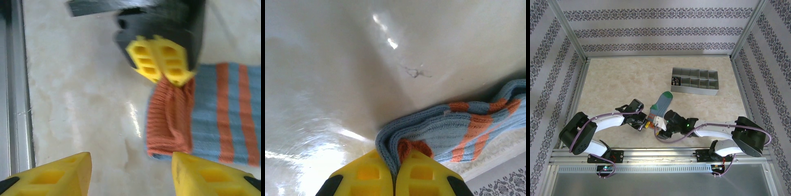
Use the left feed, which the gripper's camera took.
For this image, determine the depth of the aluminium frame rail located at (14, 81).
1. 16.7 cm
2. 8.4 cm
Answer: 1
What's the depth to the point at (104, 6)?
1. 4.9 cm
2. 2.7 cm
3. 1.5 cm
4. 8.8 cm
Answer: 4
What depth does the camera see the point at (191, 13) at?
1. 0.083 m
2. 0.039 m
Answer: 1
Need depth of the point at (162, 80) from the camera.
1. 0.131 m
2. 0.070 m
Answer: 1
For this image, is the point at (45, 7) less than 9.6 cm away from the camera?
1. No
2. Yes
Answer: 1
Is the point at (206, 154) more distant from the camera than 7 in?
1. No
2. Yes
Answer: 1
